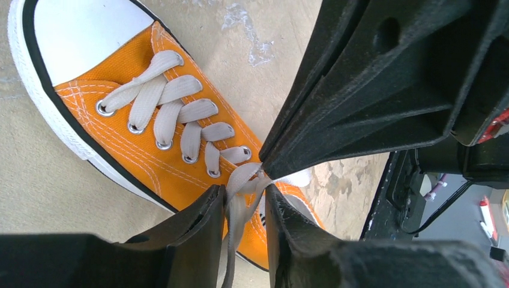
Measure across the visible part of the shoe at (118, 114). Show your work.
True size ≈ 8.5 cm
Edge pixels: (73, 151), (190, 56)
Size in the image = √((190 - 73)² + (151 - 56)²) = 151 px
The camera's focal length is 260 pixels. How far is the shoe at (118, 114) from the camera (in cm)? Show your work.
Depth = focal length · true size / size in the image = 260 · 8.5 / 151 = 14.6 cm
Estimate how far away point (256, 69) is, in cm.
23.3
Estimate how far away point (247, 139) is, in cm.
16.4
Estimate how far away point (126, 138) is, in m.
0.140
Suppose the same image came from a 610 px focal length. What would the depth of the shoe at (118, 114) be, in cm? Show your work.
Depth = focal length · true size / size in the image = 610 · 8.5 / 151 = 34.3 cm
